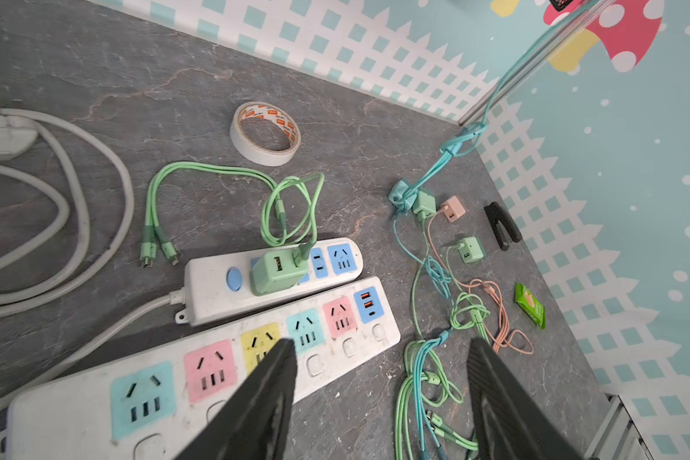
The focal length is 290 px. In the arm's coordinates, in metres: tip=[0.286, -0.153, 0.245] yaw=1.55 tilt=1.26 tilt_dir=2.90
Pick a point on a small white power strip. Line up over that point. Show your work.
Small white power strip: at (221, 297)
Going straight down, the gripper lands at: (217, 422)
Offset right in the picture ≈ -0.031 m
Offset up in the picture ≈ 0.079 m
Picture right, in the arm's axes = (cos(yaw), sin(yaw)) = (cos(1.55), sin(1.55)) = (0.021, 1.000)
Picture up, in the arm's axes = (-sin(yaw), cos(yaw)) = (-1.000, 0.021)
Move = offset right × picture right + offset up × picture up = -0.031 × (0.021, 1.000) + 0.079 × (-1.000, 0.021) = (-0.080, -0.029) m
Target = tip + move = (0.286, -0.153) + (-0.080, -0.029) = (0.206, -0.182) m
Distance to move = √((-0.080)² + (-0.029)²) = 0.085 m
Lined up before the move (within 0.02 m)? 0.085 ≥ 0.02, so no
